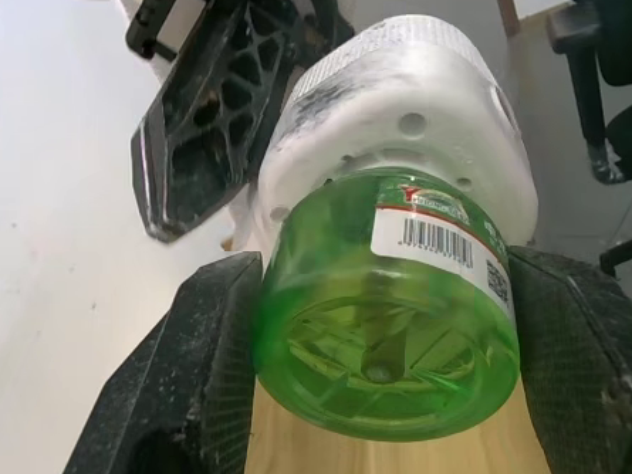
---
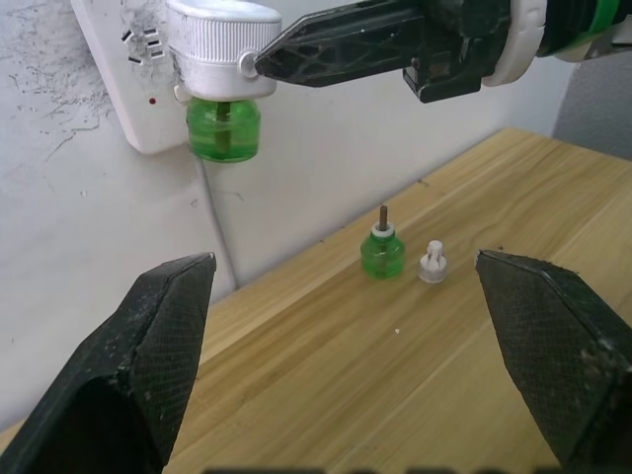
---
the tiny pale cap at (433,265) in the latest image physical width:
26 mm
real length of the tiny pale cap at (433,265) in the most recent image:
41 mm
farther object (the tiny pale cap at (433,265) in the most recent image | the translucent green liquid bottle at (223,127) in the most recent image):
The tiny pale cap
